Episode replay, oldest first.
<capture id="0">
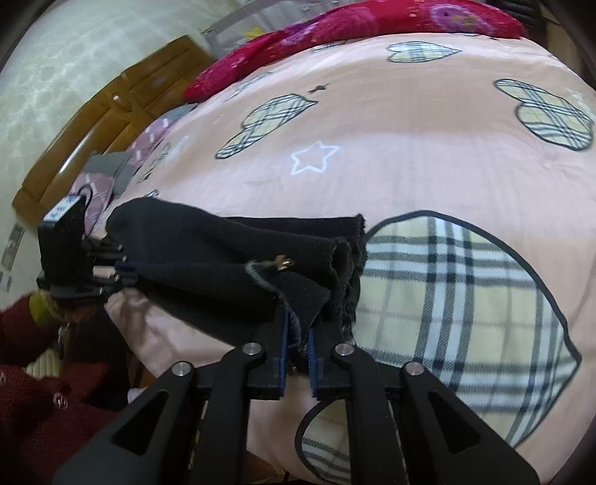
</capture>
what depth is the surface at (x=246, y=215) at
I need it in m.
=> 0.237 metres.
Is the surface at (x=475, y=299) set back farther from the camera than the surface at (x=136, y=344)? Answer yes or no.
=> No.
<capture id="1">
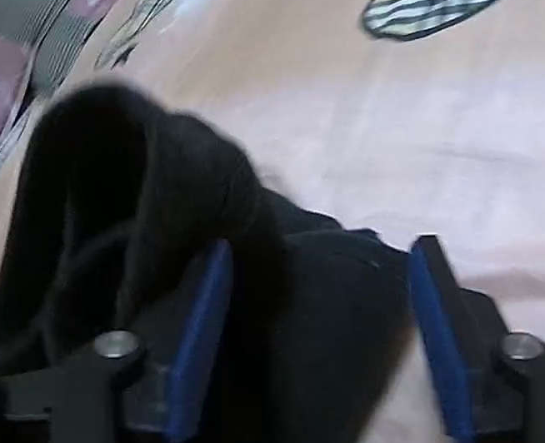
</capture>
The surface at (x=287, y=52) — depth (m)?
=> 0.338 metres.
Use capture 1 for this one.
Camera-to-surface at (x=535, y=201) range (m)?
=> 0.159 metres.
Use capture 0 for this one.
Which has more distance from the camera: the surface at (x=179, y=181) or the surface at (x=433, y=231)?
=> The surface at (x=179, y=181).
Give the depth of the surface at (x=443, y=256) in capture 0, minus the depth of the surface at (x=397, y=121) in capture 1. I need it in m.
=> -0.110 metres.
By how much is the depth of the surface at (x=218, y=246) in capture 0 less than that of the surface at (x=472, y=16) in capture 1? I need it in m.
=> 0.040 metres.
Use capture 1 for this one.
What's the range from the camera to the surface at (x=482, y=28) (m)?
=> 0.217 metres.
